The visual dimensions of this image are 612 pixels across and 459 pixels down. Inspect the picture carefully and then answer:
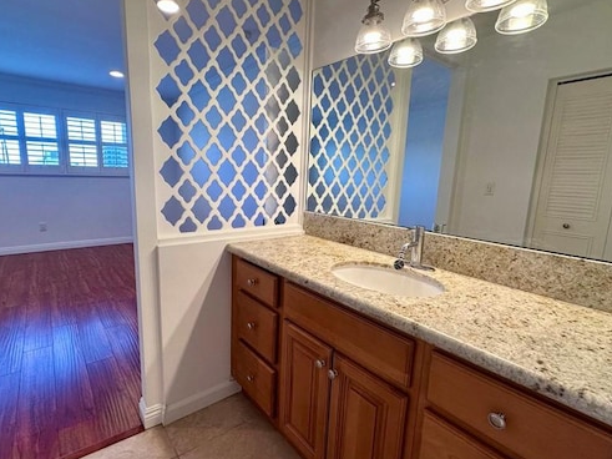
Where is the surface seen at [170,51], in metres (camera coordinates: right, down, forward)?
(-1.19, -1.54, 2.61)

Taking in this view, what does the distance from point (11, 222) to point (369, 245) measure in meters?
5.09

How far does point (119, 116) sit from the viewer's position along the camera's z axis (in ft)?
15.6

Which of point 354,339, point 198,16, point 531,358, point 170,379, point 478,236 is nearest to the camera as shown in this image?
point 531,358

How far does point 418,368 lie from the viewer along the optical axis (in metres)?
0.84

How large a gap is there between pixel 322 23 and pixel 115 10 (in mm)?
1766

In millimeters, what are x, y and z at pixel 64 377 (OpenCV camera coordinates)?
(-1452, 884, 1749)

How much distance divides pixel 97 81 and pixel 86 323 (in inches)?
139

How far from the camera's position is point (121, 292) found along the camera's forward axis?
3.02 m

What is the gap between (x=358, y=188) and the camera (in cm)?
172

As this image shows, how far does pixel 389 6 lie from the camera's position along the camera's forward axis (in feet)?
4.64

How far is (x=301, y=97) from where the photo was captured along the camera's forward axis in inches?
69.8

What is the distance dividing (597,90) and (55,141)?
18.6 ft

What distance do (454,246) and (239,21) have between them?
140 centimetres

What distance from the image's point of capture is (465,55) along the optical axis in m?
1.24

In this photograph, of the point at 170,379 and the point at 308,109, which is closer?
the point at 170,379

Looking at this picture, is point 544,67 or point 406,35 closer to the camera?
point 544,67

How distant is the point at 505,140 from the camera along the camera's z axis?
1184mm

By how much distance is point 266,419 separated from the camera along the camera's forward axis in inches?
63.2

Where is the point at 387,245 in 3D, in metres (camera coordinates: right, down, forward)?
(0.36, 0.07, 1.50)

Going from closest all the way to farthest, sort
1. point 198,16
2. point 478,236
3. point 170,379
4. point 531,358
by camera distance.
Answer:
point 531,358, point 478,236, point 170,379, point 198,16

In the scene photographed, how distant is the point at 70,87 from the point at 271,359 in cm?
511
